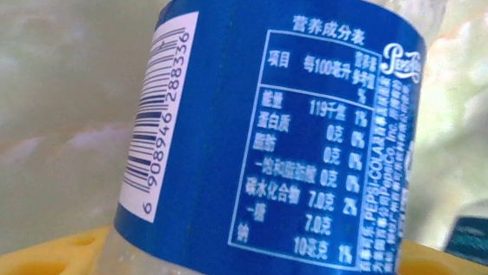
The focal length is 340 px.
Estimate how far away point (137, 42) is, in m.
0.116
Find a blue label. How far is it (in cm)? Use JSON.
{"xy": [277, 196], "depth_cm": 5.6}
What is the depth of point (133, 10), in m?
0.116
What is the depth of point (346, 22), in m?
0.061
